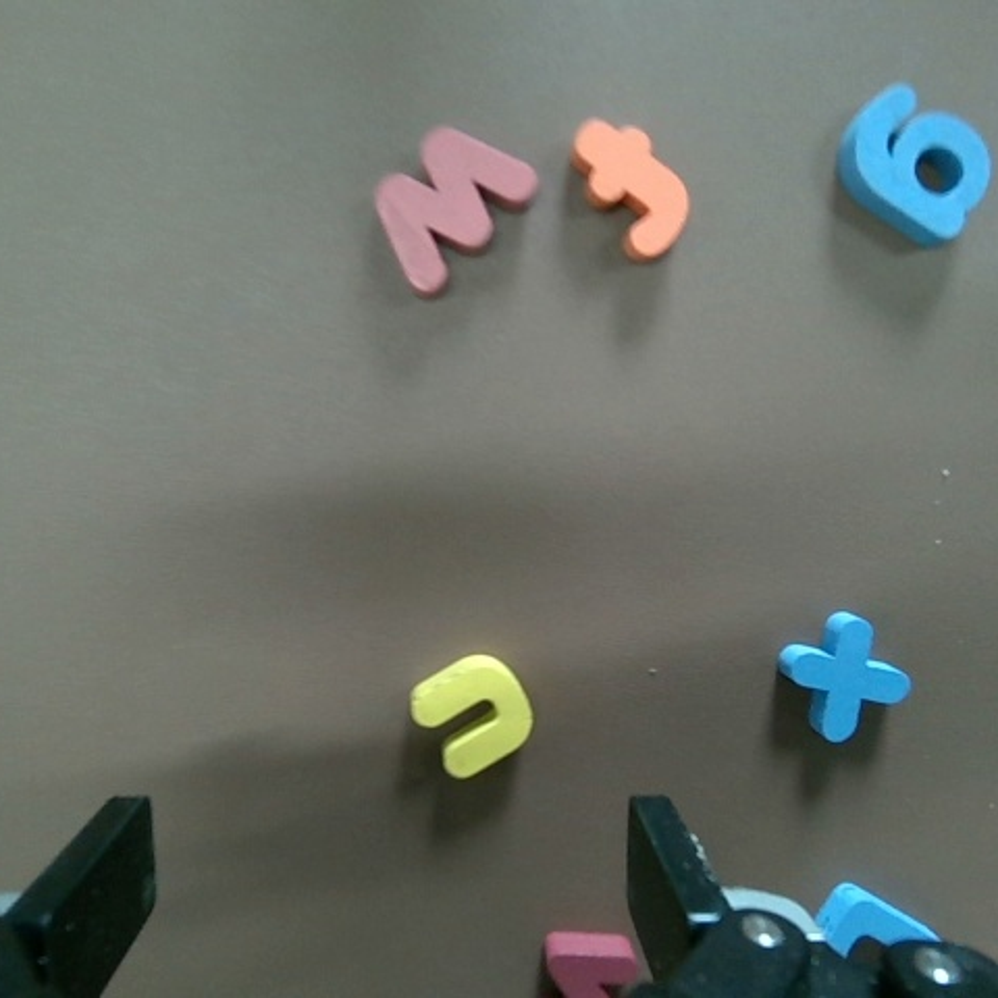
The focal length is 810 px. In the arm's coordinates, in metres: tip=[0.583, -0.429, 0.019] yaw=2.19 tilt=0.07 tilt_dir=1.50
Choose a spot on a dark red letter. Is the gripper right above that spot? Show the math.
Dark red letter: pixel (593, 959)
Spot straight below the gripper: (393, 756)
Error right in the image ≈ 0.047 m
Error up in the image ≈ -0.051 m
Image right, in the arm's axes = (cos(yaw), sin(yaw)) = (cos(2.19), sin(2.19)) = (-0.580, 0.814)
Image up, in the arm's axes = (-sin(yaw), cos(yaw)) = (-0.814, -0.580)
Move = error right × image right + error up × image up = 0.047 × (-0.580, 0.814) + (-0.051) × (-0.814, -0.580) = (0.014, 0.068) m
Goal = tip + move = (0.583, -0.429) + (0.014, 0.068) = (0.597, -0.361) m
Distance to move = √(0.014² + 0.068²) = 0.069 m
Lined up (within 0.02 m)? 0.069 ≥ 0.02, so no
